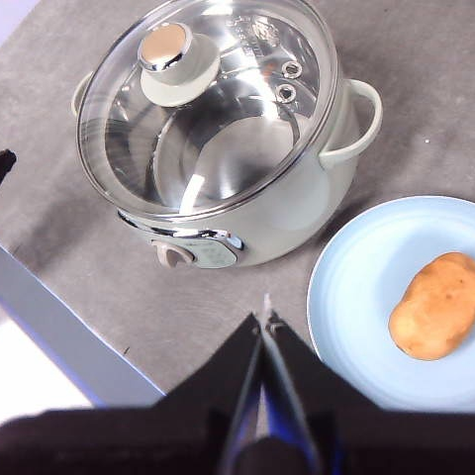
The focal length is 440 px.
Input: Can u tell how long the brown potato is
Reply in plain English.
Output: Roughly 91 mm at its longest.
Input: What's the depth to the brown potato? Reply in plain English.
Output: About 341 mm.
